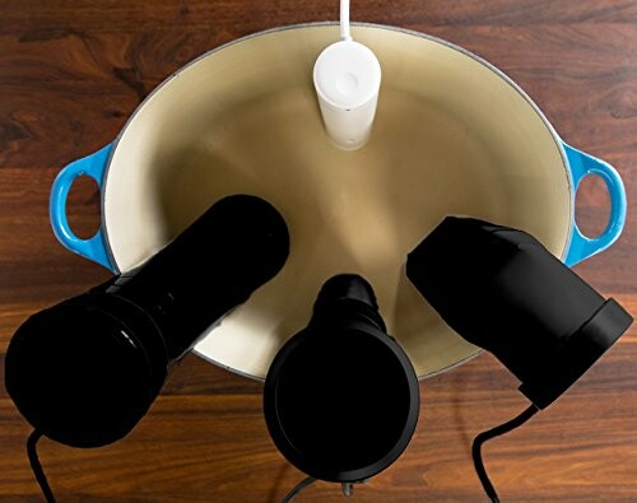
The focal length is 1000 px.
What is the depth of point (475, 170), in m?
0.88
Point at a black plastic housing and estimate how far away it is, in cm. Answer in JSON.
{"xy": [140, 325], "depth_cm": 68.7}
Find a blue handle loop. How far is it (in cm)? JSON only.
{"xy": [60, 206], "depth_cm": 77.1}
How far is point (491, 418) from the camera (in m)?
0.86
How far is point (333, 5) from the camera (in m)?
0.86
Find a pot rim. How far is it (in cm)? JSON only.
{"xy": [330, 24], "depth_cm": 76.7}
